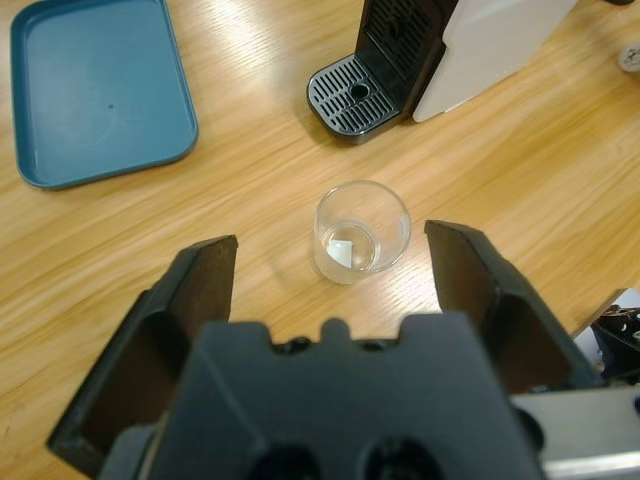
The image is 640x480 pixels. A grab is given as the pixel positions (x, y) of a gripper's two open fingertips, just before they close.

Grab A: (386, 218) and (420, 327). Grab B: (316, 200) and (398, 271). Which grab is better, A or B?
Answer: B

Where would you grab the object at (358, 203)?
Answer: [[317, 195], [410, 257]]

